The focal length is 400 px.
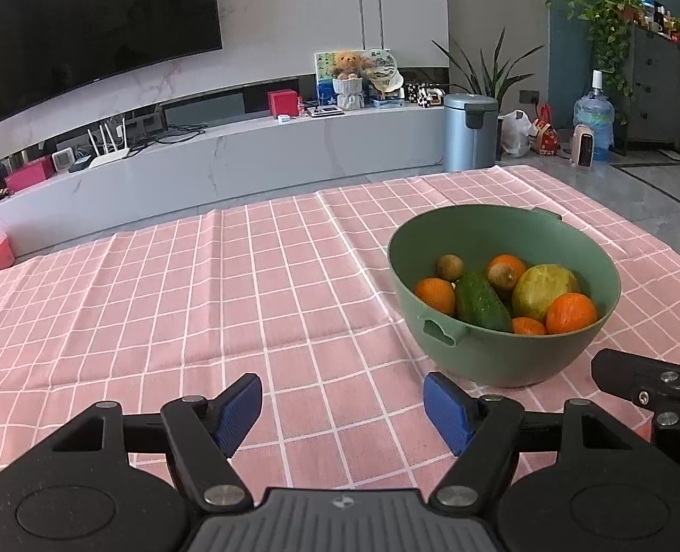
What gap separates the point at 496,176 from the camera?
2.140 feet

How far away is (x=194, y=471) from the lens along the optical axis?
0.065m

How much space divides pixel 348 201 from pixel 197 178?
4.165ft

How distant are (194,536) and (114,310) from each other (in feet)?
1.405

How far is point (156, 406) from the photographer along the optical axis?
287mm

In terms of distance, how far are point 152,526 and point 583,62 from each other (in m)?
2.932

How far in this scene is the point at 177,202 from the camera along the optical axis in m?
1.670

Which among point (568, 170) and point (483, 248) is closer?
point (483, 248)

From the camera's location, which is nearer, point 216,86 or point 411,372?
point 411,372

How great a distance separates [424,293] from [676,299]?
1.074 ft

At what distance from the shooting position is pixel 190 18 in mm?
1383

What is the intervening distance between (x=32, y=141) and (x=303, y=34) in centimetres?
149.0

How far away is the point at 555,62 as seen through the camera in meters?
1.971

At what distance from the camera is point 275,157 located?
1690mm

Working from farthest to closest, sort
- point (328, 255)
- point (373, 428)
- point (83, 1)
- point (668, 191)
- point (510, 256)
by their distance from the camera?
point (668, 191) → point (83, 1) → point (328, 255) → point (510, 256) → point (373, 428)

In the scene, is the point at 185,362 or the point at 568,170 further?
the point at 568,170

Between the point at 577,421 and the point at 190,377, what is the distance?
12.05 inches

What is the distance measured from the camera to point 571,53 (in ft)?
6.374

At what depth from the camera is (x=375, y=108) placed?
1.748 meters

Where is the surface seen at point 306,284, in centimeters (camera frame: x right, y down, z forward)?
(-3.5, 0.9, 42.0)

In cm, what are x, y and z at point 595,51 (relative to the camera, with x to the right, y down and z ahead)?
(170.3, -152.1, 191.6)

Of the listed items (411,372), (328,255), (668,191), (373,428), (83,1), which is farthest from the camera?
(668,191)

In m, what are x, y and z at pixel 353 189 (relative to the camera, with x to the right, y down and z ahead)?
(0.022, -0.143, 0.640)
